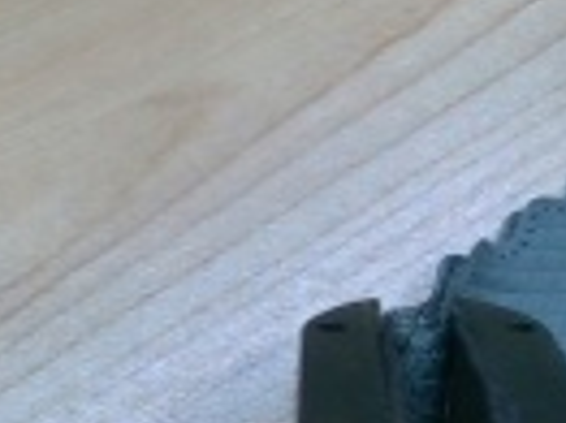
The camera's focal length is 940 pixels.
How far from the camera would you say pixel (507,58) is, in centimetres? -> 14.1 cm.
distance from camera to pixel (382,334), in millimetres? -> 93 mm.
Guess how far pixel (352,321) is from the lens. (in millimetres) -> 95 mm.
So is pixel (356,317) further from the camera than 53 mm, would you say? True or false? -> True.
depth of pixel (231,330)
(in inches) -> 4.7 in.
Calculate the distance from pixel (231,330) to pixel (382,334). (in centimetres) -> 3.0 cm.
